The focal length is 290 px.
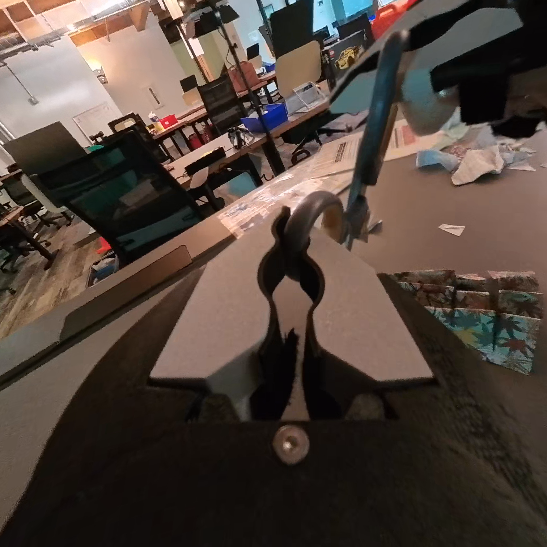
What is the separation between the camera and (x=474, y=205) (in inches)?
13.80

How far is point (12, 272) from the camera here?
4348 millimetres

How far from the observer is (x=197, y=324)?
0.080 m

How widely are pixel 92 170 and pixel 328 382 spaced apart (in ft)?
4.359

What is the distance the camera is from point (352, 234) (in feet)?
0.543

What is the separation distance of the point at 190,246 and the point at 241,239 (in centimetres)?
52.4

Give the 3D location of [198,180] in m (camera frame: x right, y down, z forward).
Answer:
(-0.366, -0.470, 1.431)

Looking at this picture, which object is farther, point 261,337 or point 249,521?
point 261,337

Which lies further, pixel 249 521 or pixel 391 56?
pixel 391 56

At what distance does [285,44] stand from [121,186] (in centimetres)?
126.2

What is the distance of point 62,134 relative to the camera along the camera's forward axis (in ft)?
5.213

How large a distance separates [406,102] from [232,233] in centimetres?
44.9

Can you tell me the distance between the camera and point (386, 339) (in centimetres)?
7.3

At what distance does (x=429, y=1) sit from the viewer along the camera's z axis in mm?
147

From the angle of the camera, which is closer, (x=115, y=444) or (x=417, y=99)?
(x=115, y=444)

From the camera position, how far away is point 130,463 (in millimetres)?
53

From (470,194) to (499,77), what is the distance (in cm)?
28.3

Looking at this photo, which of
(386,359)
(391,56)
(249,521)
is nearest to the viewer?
(249,521)

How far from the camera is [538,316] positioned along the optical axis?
22.7cm

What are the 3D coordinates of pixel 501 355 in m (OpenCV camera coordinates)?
(0.177, 0.062, 0.219)

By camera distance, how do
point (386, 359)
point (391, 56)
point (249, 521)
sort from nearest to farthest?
point (249, 521) → point (386, 359) → point (391, 56)

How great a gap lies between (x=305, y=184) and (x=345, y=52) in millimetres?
1768

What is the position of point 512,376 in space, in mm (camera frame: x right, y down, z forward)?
(179, 75, 213)
